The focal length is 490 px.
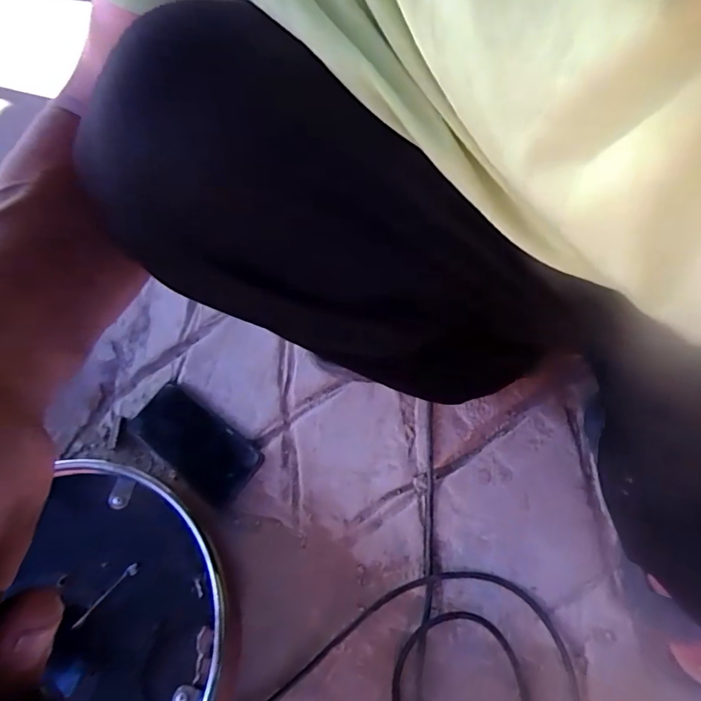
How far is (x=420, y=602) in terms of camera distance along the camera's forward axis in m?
0.501

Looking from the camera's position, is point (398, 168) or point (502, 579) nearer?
point (398, 168)

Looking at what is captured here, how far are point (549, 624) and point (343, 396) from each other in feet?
1.047

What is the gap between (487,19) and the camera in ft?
0.538

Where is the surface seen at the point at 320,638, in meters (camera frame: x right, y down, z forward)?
(-0.030, 0.287, 0.483)

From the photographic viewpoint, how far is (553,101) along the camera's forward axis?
163 millimetres

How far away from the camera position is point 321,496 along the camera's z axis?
0.554m

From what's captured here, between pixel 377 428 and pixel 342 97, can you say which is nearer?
pixel 342 97

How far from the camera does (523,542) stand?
20.38 inches

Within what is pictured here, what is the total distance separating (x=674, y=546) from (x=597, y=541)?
0.121 m

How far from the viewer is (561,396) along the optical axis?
0.565 metres

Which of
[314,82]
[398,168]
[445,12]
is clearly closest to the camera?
[445,12]

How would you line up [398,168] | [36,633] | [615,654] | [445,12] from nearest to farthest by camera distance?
[36,633] < [445,12] < [398,168] < [615,654]

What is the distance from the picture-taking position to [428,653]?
1.585 ft

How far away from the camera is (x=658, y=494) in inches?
15.95

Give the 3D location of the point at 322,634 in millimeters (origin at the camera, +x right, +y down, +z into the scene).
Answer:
(-28, 284, 485)

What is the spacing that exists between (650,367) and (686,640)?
272 millimetres

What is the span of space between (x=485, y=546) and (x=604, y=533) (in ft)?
0.408

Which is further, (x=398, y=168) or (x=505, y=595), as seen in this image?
(x=505, y=595)

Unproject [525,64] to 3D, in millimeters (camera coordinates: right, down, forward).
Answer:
(59, -96, 163)

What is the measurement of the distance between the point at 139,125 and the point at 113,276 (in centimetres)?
9.6

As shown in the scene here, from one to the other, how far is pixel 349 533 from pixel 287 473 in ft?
0.321

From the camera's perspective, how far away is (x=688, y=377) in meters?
0.344
